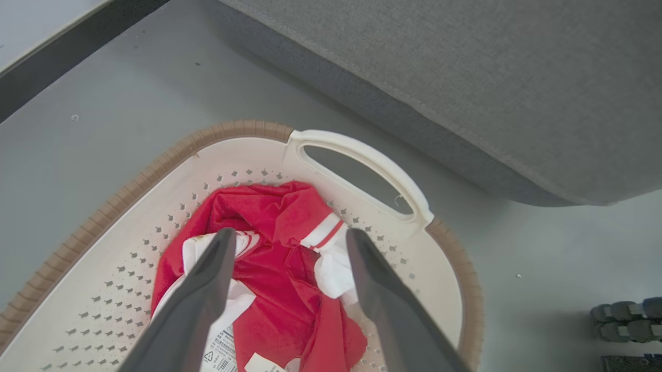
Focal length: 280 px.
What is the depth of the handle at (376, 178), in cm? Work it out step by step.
Real size ≈ 10.4 cm
Opposite edges: (296, 130), (429, 210)
Apparent size = √((429 − 296)² + (210 − 130)²) = 155 px
Depth = focal length × real size ÷ apparent size = 280 × 10.4 ÷ 155 = 18.8 cm
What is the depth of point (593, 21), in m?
0.16
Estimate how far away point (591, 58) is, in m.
0.17
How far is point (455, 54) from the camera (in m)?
0.21
